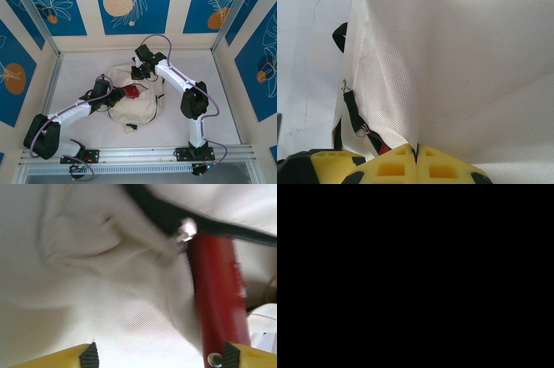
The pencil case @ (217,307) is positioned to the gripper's right.
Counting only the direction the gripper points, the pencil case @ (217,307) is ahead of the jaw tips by 2cm.
